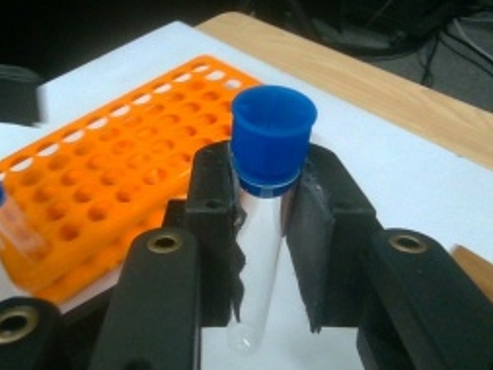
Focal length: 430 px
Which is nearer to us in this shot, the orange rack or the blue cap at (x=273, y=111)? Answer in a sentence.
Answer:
Pretty sure it's the blue cap.
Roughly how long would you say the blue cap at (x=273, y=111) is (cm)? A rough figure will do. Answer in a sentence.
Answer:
My estimate is 2 cm.
